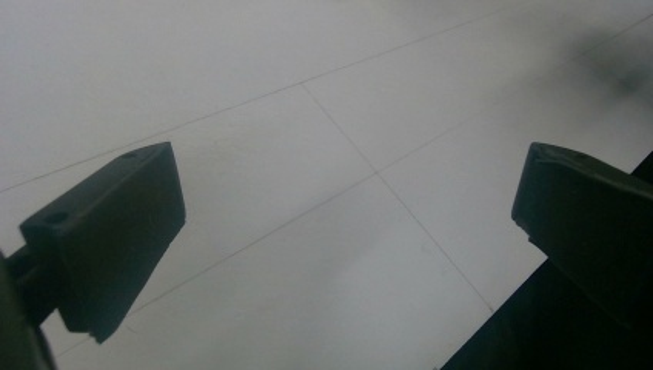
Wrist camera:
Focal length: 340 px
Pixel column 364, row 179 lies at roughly 0.221 meters from the camera.
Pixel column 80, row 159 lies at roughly 0.191 meters from the camera.
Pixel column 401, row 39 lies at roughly 0.307 meters from the camera.
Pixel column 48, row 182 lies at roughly 0.181 meters from the camera.
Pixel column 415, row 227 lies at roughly 0.211 meters from the camera.
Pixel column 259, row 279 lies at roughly 0.177 meters from the camera.
